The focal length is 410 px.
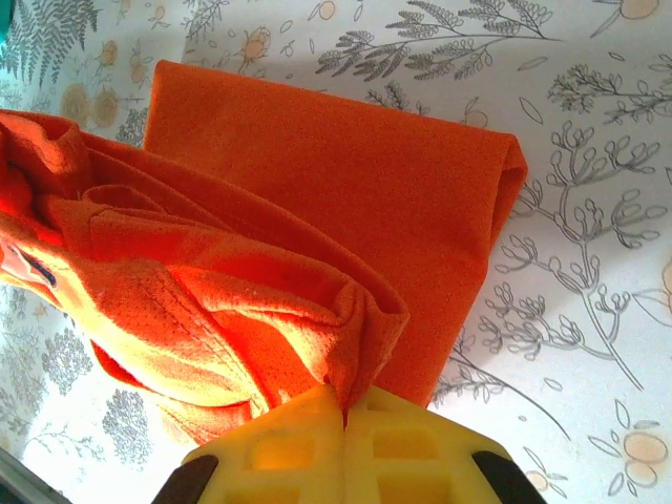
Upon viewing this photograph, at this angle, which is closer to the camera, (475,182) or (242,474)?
(242,474)

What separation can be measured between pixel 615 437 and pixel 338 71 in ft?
0.65

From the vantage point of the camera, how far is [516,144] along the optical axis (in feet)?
0.51

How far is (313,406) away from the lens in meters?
0.08

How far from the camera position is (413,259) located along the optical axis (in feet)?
0.53

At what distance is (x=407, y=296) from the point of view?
0.16 metres

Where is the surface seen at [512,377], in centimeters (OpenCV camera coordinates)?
(7.3, 5.3, 17.0)

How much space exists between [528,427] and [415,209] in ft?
0.33

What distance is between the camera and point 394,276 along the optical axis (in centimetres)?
16.3

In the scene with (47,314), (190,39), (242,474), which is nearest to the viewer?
(242,474)

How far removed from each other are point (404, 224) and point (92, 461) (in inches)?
12.76

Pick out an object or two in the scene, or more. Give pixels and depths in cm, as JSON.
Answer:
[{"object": "shirt", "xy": [347, 179], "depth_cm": 17.5}]

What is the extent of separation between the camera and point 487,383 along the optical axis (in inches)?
6.90

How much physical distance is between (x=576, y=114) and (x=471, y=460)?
0.15 meters

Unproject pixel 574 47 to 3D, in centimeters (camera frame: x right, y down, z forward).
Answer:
(9.1, -7.9, 15.6)

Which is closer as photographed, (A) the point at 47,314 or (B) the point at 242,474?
(B) the point at 242,474

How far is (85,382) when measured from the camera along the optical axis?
0.32 metres

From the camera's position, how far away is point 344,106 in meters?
0.18
